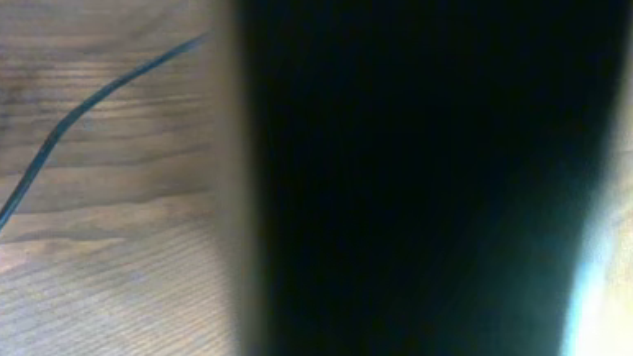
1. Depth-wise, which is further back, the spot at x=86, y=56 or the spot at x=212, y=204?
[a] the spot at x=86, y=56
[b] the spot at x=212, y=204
b
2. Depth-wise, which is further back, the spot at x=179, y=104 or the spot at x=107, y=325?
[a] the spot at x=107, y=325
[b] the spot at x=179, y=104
b
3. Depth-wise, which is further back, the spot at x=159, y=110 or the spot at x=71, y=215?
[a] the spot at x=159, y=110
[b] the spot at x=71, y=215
a
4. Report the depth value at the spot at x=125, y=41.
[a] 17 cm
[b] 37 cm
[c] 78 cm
b
